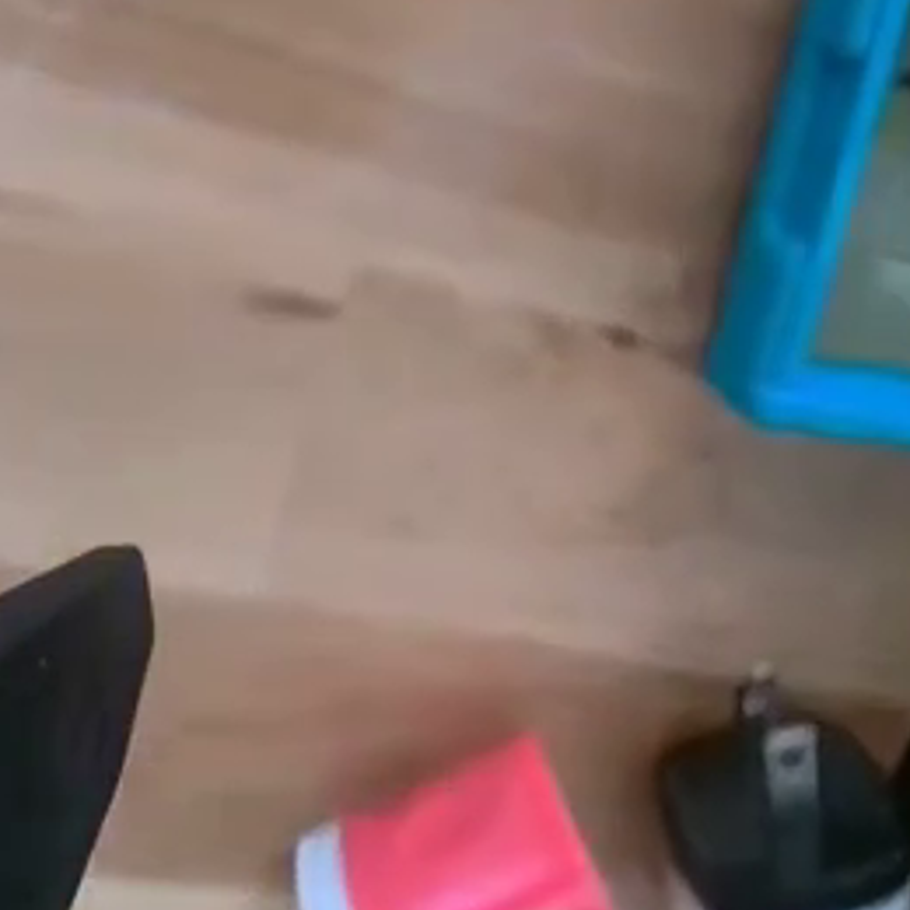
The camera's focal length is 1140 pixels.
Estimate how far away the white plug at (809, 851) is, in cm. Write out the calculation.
Actual size ~ 2.9 cm
Edges: (679, 881), (904, 830)
Size in the image = sqrt((904 - 679)**2 + (881 - 830)**2) = 231 px
Distance from the camera = focal length * actual size / size in the image = 1140 * 2.9 / 231 = 14.3 cm
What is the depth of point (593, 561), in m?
0.15
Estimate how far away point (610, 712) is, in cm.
16.0
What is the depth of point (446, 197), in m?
0.13
